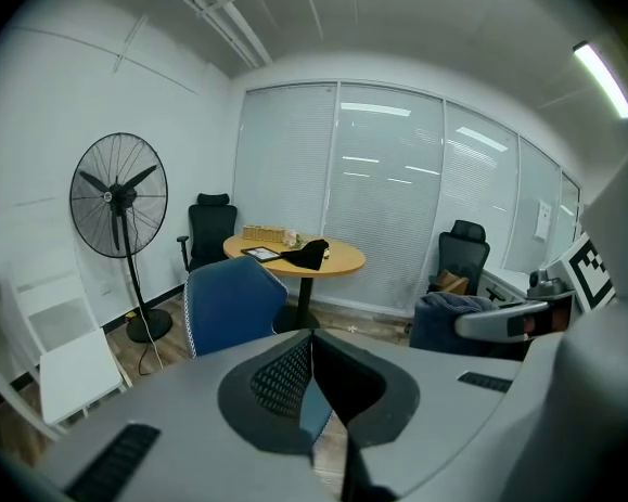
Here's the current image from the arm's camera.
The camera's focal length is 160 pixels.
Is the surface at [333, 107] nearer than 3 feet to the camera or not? no
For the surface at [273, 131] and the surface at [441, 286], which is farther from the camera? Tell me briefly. Probably the surface at [273, 131].
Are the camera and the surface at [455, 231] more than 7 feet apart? no
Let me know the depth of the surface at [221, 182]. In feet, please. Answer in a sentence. It's about 5.4 feet away.
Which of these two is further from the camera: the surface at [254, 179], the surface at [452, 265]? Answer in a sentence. The surface at [254, 179] is further.
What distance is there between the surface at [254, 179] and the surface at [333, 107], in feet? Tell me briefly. Estimated: 3.6 feet.
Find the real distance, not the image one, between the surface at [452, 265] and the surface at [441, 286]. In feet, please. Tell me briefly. Somewhere around 0.9 feet.
